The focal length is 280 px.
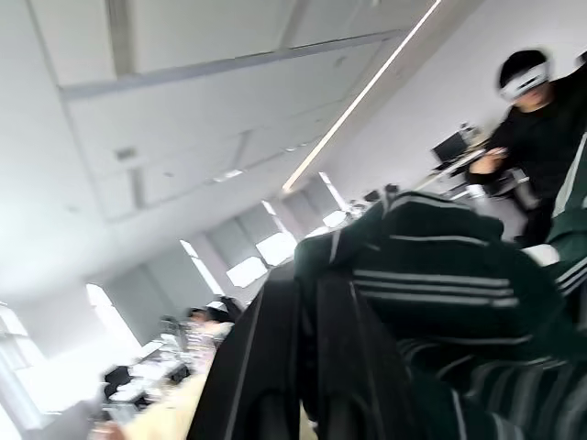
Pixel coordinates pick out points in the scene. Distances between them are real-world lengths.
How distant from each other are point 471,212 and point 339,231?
63 mm

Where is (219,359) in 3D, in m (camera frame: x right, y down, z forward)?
(-0.018, 0.027, 0.062)

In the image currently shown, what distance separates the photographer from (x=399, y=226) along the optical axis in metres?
0.11

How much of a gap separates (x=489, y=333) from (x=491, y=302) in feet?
0.04

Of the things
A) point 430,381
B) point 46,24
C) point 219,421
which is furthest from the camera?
point 46,24

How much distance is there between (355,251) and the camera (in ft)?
0.33

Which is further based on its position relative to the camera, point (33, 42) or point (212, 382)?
point (33, 42)

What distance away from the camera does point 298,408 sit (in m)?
0.06

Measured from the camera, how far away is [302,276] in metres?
0.09

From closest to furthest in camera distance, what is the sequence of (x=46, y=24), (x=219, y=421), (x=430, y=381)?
(x=219, y=421), (x=430, y=381), (x=46, y=24)

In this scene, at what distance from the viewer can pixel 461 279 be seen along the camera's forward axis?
4.26 inches

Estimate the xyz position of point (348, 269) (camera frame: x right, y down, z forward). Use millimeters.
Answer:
(16, 10, 93)

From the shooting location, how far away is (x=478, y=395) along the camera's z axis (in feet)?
0.34

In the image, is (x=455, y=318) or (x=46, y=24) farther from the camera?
(x=46, y=24)

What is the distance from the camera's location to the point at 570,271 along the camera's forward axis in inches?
11.38

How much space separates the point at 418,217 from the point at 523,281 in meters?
0.05

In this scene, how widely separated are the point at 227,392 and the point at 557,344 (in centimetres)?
12.8

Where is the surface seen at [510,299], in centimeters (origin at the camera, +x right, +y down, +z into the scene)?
(8.2, 2.4, 10.9)

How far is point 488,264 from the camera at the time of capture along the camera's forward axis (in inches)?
4.37

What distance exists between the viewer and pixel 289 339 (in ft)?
0.21

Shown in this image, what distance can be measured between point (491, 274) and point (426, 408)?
5.7 cm
